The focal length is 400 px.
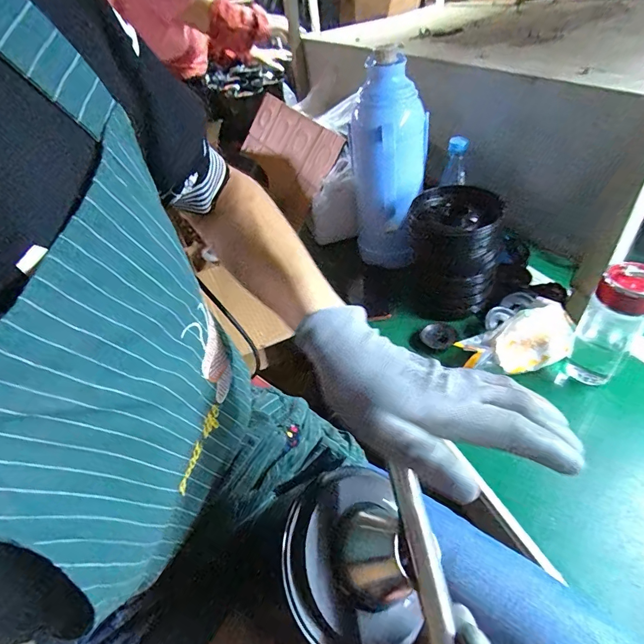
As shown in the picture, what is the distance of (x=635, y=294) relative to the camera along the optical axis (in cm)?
47.1

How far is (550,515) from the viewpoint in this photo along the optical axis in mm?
456

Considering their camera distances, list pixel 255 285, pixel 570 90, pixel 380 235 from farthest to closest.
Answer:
pixel 380 235 > pixel 570 90 > pixel 255 285

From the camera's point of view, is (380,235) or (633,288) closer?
(633,288)

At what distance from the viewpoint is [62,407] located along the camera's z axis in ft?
0.625

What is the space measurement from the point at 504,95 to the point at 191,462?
30.30 inches

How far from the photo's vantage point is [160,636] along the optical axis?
339 millimetres

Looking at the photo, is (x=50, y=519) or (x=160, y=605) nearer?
(x=50, y=519)

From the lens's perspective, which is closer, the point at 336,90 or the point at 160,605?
the point at 160,605

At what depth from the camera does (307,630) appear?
10.05 inches

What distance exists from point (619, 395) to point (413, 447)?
476 mm

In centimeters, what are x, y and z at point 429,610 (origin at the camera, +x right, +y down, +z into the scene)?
(6.3, 17.0, 23.3)

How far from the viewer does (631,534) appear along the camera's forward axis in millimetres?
431

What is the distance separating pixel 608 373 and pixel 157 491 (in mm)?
605

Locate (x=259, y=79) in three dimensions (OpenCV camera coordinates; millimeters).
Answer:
(-230, -890, 1484)

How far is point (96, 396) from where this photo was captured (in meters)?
0.205

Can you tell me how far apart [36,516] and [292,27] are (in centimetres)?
154.1

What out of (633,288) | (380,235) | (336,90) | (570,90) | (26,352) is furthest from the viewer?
(336,90)

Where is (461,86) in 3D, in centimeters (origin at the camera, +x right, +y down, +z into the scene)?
(27.2, -45.7, 78.5)

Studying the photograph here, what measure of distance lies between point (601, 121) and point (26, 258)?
76.5 centimetres

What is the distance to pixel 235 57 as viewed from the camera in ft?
5.523

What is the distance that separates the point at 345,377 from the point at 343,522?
0.117m

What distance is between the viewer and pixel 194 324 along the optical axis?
11.05 inches
